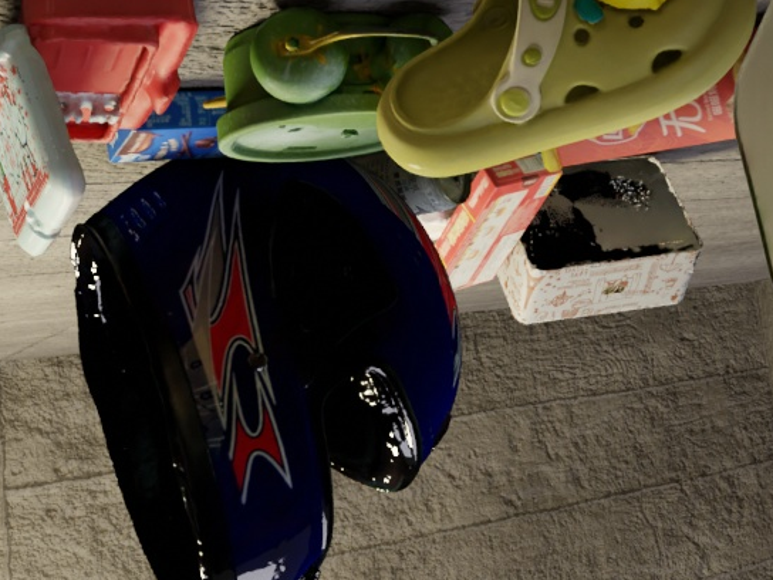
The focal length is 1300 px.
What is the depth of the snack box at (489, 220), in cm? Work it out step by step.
Edge pixels: (546, 150), (456, 289)
True span ≈ 14.0 cm
Span in the image = √((546 − 456)² + (289 − 150)²) = 166 px
Depth = focal length × true span / span in the image = 1300 × 14.0 / 166 = 109.6 cm
